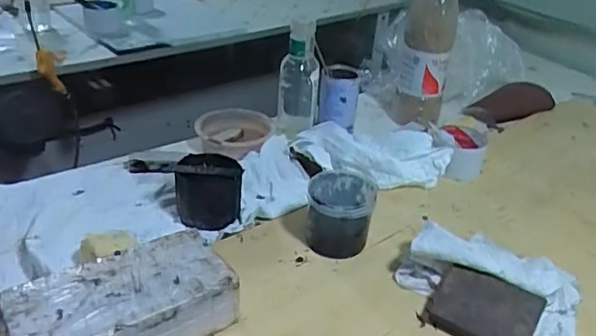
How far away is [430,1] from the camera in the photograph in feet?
3.095

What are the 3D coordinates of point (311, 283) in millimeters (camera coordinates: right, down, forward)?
(15, 134, 658)

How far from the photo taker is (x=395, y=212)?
2.575 ft

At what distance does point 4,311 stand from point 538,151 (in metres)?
0.829

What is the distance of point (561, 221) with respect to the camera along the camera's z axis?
78.5cm

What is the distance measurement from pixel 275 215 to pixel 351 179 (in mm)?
134

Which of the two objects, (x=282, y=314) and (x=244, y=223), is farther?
(x=244, y=223)

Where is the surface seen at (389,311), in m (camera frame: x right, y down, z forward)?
(0.100, 0.157, 0.619)

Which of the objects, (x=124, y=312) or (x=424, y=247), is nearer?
(x=124, y=312)

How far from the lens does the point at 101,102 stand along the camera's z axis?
4.259 feet

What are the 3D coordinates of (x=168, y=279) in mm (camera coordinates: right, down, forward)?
(-125, 107, 545)

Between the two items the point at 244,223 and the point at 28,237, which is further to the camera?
the point at 244,223

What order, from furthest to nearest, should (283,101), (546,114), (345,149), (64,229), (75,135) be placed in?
(75,135) → (546,114) → (283,101) → (345,149) → (64,229)

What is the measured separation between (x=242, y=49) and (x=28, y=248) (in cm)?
103.2

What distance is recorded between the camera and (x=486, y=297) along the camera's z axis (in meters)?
0.595

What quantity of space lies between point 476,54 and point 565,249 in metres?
0.506

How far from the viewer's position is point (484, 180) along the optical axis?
0.862 metres

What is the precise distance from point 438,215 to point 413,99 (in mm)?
359

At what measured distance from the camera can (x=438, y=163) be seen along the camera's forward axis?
832 mm

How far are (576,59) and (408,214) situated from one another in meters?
1.102

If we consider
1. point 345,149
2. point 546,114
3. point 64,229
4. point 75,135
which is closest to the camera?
point 64,229

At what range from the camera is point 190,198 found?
2.468 ft

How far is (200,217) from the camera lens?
2.470ft
